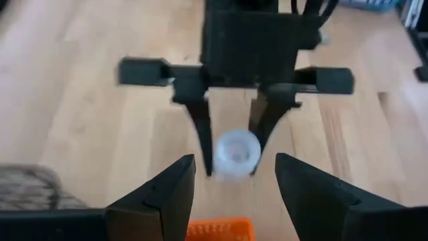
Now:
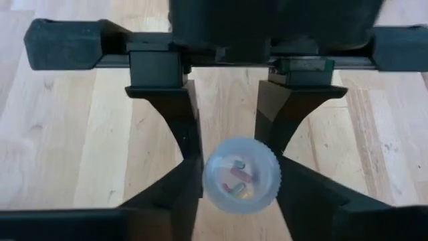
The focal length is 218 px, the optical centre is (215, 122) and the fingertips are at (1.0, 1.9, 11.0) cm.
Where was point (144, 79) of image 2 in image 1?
[182, 93]
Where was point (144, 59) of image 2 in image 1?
[183, 81]
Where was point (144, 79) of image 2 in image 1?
[182, 92]
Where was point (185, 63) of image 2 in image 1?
[206, 85]
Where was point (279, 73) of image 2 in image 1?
[262, 93]
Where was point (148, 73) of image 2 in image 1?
[185, 89]
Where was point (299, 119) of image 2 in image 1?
[274, 120]
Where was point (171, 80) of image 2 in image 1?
[198, 94]
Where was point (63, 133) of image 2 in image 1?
[99, 135]
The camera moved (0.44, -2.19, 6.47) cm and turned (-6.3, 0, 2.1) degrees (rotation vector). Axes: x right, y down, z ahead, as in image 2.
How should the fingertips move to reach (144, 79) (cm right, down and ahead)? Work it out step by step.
Match in image 1: (182, 93)
Lens distortion: small
Corrected for the turn = (182, 93) rotated by (6.3, 0, -2.1) degrees = (180, 69)
Disparity in x = 180 - 144 = 36 px
Pixels from centre = 180 - 215 = -35 px
Depth = (focal length · move right - pixels from centre · move ahead) / disparity = (218 · 0.44 - (-35) · 6.47) / 36 = (95.92 - (-226.45)) / 36 = 322.37 / 36 = 9.0 cm
Right of the camera = (x - centre x) · depth / focal length = (144 - 215) · 9.0 / 218 = -2.9 cm
Down from the camera = (y - centre y) · depth / focal length = (79 - 122) · 9.0 / 218 = -1.8 cm
From the fingertips = (right, down, depth) - fingertips = (-2.9, -1.8, 9.0) - (1.0, 1.9, 11.0) = (-3.9, -3.7, -2.0) cm
Between the fingers? no
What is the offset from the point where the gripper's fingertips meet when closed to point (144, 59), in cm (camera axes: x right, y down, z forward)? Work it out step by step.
Match in image 1: (183, 81)
Lens distortion: small
Corrected for the turn = (183, 81) rotated by (6.3, 0, -2.1) degrees = (180, 57)
Disparity in x = 180 - 144 = 36 px
Pixels from centre = 180 - 215 = -35 px
Depth = (focal length · move right - pixels from centre · move ahead) / disparity = (218 · 0.44 - (-35) · 6.47) / 36 = (95.92 - (-226.45)) / 36 = 322.37 / 36 = 9.0 cm
Right of the camera = (x - centre x) · depth / focal length = (144 - 215) · 9.0 / 218 = -2.9 cm
Down from the camera = (y - centre y) · depth / focal length = (59 - 122) · 9.0 / 218 = -2.6 cm
From the fingertips = (right, down, depth) - fingertips = (-2.9, -2.6, 9.0) - (1.0, 1.9, 11.0) = (-3.9, -4.5, -2.0) cm
Between the fingers? no
